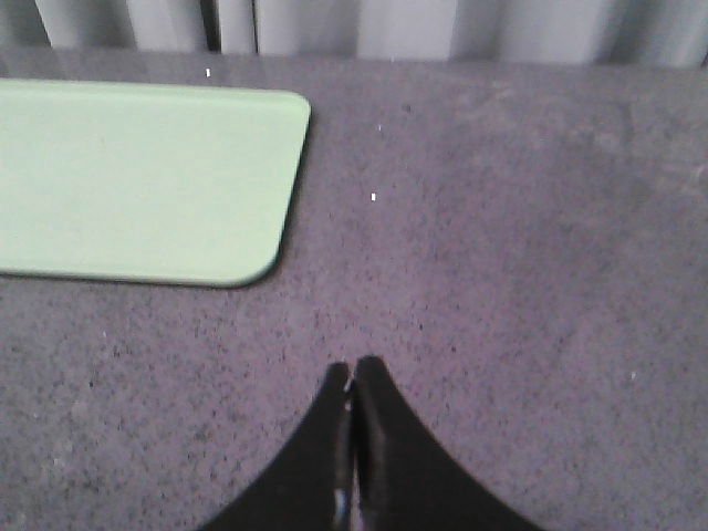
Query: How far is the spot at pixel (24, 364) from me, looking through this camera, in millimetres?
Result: 353 millimetres
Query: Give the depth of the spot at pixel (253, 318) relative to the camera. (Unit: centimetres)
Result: 38.0 centimetres
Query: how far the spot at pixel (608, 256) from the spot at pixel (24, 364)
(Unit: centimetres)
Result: 42.0 centimetres
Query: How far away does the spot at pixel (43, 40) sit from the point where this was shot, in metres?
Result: 0.678 metres
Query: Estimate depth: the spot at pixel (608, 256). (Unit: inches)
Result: 16.6 inches
